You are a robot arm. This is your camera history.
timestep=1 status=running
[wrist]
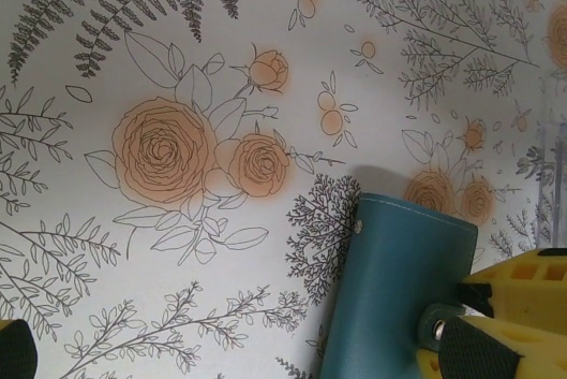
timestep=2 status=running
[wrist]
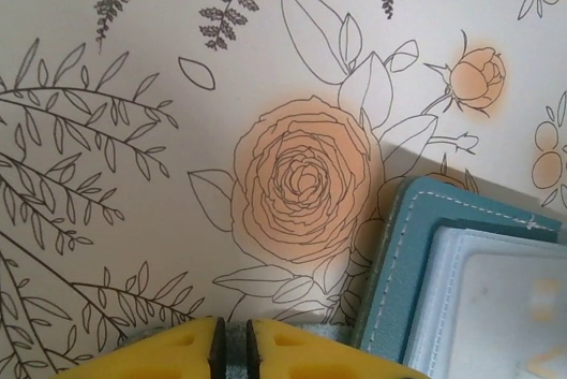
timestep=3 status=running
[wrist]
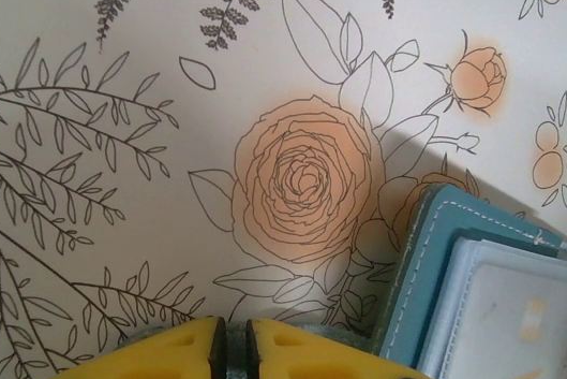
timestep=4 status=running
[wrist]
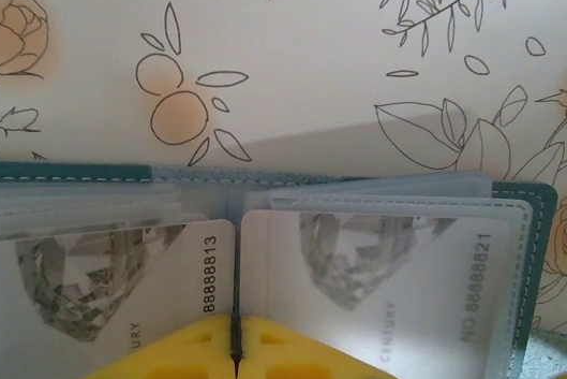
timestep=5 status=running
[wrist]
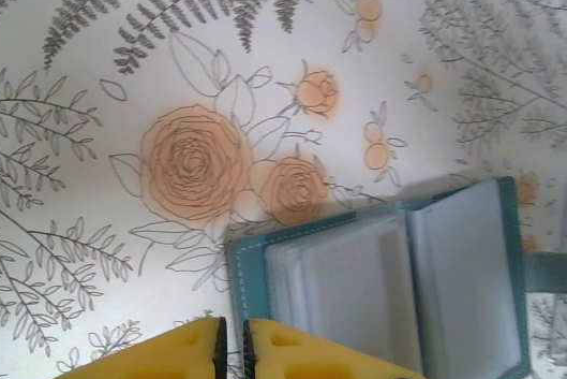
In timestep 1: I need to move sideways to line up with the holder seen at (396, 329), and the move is 2.9 inches to the right.
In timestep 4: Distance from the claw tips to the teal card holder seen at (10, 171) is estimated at 2.4 inches.
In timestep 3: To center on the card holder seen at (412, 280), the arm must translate right.
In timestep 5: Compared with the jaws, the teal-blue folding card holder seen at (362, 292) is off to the right.
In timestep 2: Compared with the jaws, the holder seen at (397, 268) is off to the right.
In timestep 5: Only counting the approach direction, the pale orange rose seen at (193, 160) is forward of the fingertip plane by 2.5 inches.
